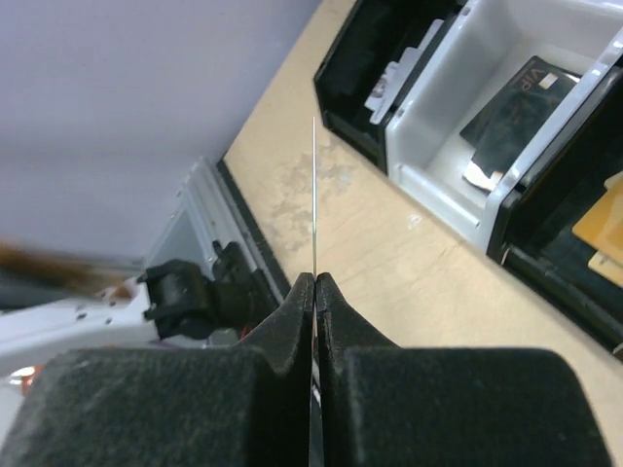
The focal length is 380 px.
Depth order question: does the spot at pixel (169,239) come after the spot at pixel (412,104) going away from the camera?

yes

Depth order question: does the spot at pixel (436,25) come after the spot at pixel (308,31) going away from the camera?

no

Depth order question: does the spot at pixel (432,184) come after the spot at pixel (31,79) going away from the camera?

no

